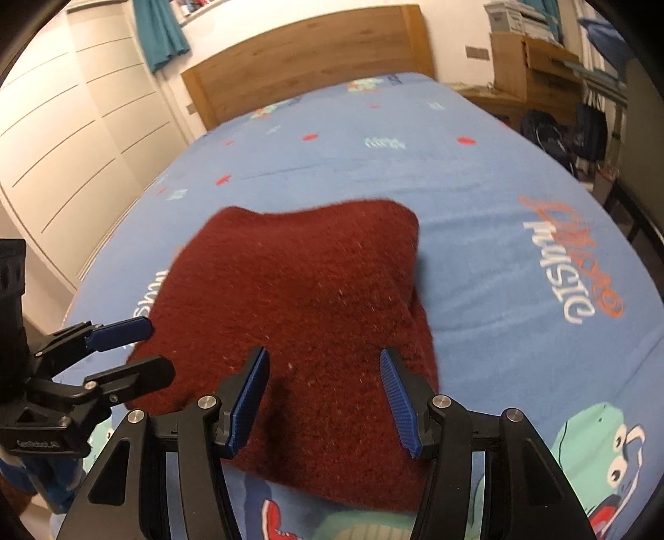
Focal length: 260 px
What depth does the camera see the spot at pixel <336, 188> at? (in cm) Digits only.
38.2
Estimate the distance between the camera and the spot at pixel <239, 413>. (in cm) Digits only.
7.3
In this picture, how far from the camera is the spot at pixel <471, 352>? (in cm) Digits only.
17.9
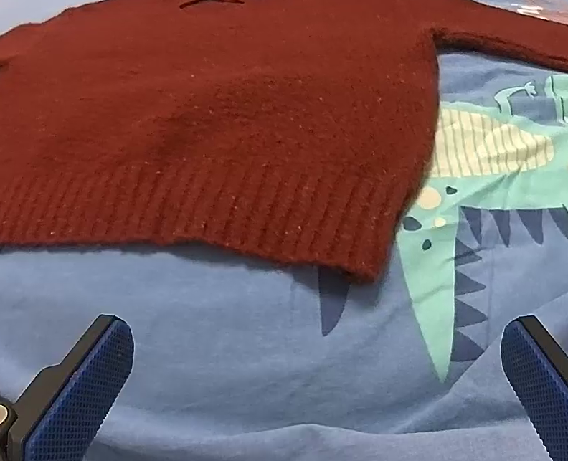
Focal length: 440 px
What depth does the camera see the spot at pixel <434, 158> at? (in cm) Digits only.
28.6
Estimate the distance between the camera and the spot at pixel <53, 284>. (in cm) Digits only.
26.0
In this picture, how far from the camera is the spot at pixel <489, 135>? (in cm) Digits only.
30.2
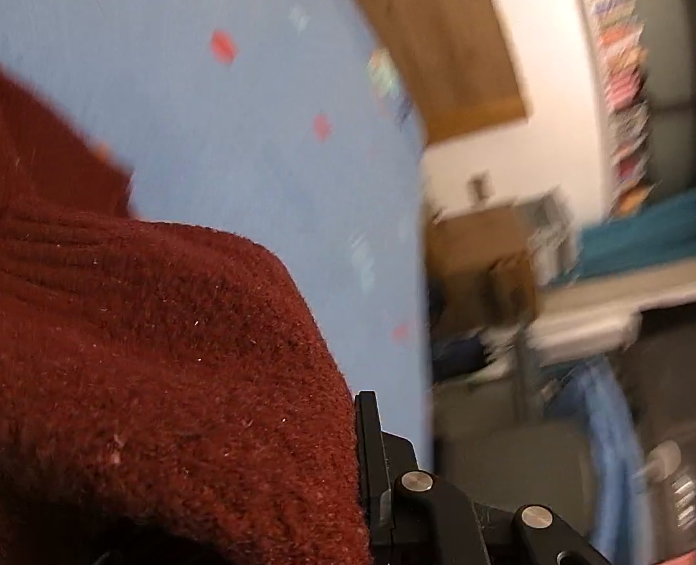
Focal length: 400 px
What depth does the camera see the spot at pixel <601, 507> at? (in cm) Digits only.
73.4
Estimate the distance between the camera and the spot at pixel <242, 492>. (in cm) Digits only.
5.3
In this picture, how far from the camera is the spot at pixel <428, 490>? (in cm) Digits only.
7.1
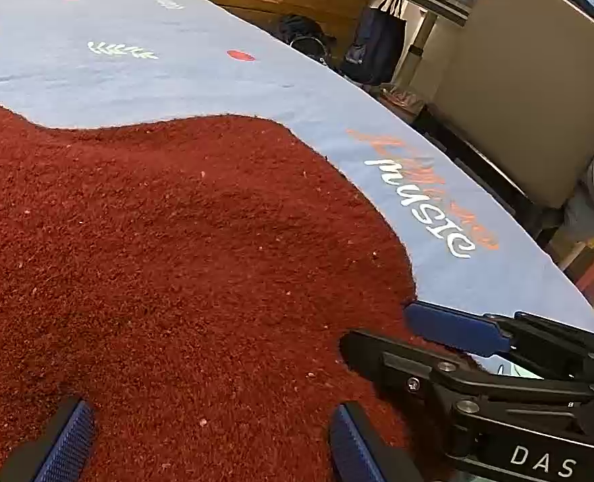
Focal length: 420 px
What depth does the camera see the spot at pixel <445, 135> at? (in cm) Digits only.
106.0
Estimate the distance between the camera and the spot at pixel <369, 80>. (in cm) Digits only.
168.9
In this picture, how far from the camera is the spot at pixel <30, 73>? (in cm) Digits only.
33.5
